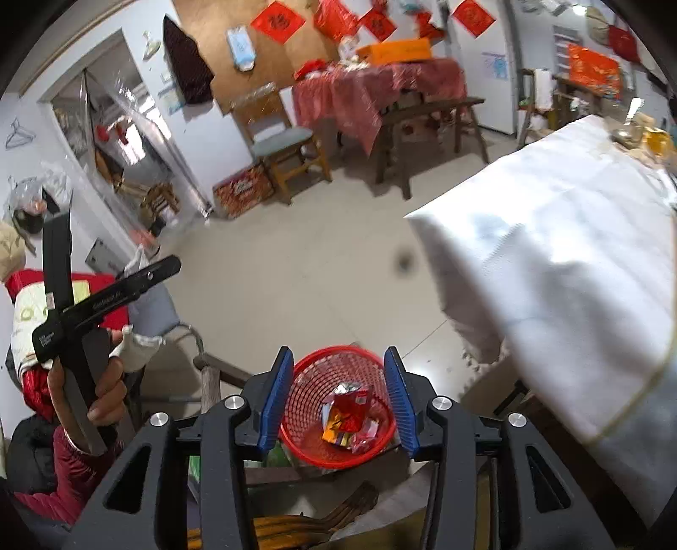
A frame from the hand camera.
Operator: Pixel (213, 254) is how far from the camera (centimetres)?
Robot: I'd say 163.3 cm.
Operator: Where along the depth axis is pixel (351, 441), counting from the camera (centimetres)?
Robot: Somewhere near 45.2 cm.
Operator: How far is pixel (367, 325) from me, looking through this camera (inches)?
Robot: Depth: 39.1 in.
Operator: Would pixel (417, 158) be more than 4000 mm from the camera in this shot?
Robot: No
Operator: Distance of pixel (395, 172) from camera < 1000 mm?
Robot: No
